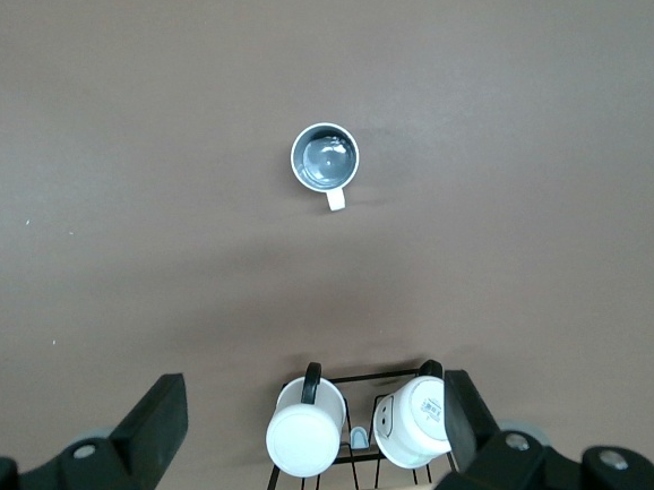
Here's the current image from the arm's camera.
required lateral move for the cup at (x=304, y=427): left
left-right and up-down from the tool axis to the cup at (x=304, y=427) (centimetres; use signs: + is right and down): -3.1, 21.3
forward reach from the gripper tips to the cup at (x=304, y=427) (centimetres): 31.0
